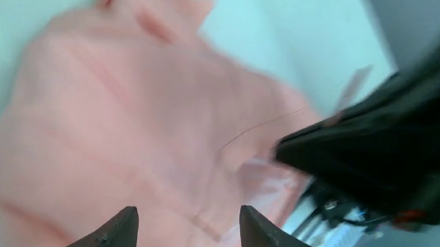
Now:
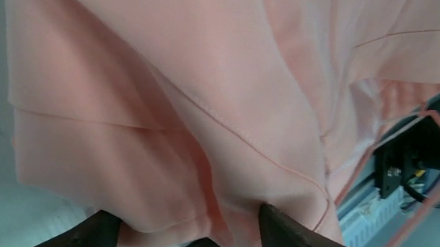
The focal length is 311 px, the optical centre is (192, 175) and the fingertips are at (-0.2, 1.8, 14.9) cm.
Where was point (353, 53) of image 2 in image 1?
[224, 149]
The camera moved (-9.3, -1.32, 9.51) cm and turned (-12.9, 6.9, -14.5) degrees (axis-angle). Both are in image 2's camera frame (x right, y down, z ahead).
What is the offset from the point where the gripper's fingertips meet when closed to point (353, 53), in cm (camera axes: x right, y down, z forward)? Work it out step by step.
Same point in image 1: (224, 149)
Lens distortion: small
Without the rotation = (224, 149) rotated by (12.9, -6.9, 14.5) degrees = (202, 82)
Parallax in x = 202 − 353 = -151 px
Pixels from centre = 202 − 192 = 10 px
Depth = (focal length × move right − pixels from centre × move ahead) / parallax = (311 × (-9.3) − 10 × 9.51) / (-151) = (-2892.3 − 95.1) / (-151) = -2987.4 / (-151) = 19.8 cm
Right of the camera ≈ 10.4 cm
Down from the camera ≈ -7.9 cm
Offset = (right, down, depth) − fingertips = (10.4, -7.9, 19.8) − (-0.2, 1.8, 14.9) = (10.6, -9.7, 4.9) cm
Between the fingers? no
